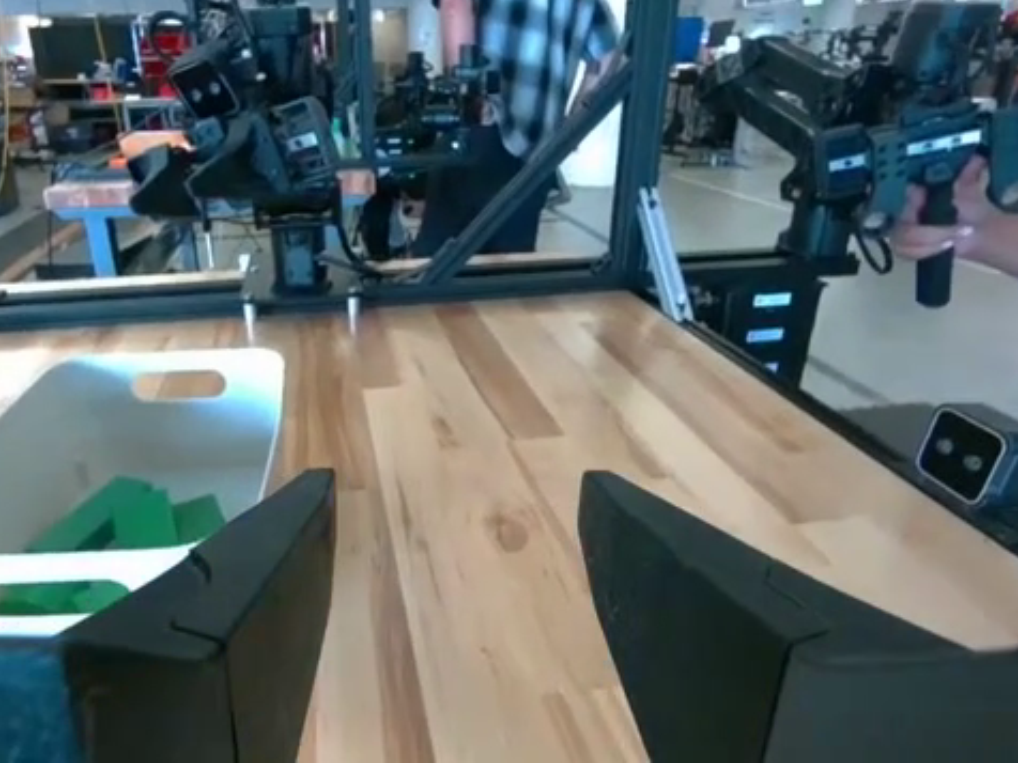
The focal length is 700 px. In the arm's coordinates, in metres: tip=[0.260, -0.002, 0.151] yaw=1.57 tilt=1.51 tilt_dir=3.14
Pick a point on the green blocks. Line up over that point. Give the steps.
Green blocks: pixel (114, 524)
Going straight down, the gripper lands: below the picture
Error right in the picture ≈ -0.177 m
Error up in the picture ≈ 0.225 m
Picture right, in the arm's axes = (cos(yaw), sin(yaw)) = (cos(1.57), sin(1.57)) = (0.001, 1.000)
Picture up, in the arm's axes = (-sin(yaw), cos(yaw)) = (-1.000, 0.001)
Move = error right · picture right + error up · picture up = -0.177 · (0.001, 1.000) + 0.225 · (-1.000, 0.001) = (-0.225, -0.177) m
Target = tip + move = (0.260, -0.002) + (-0.225, -0.177) = (0.035, -0.179) m
Length of the move = √((-0.225)² + (-0.177)²) = 0.286 m
Lined up before the move (within 0.02 m)? 0.286 ≥ 0.02, so no
